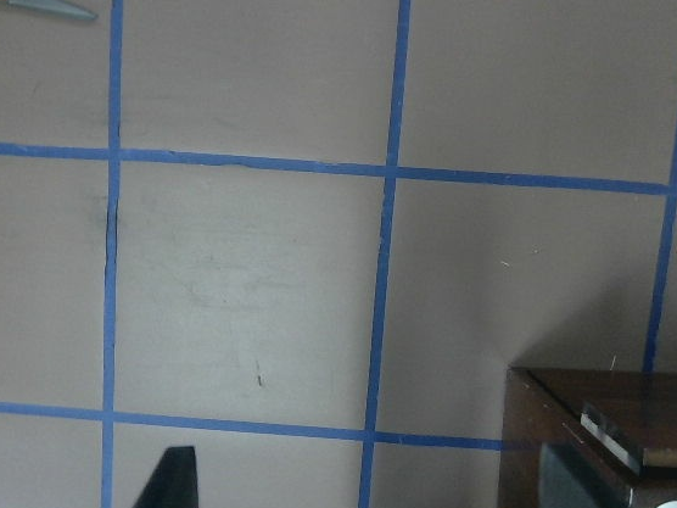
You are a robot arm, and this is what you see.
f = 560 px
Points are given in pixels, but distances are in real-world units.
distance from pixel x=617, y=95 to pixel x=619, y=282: 159 mm.
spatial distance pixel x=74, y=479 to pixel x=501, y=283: 433 mm.
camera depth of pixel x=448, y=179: 488 mm.
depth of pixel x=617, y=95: 479 mm.
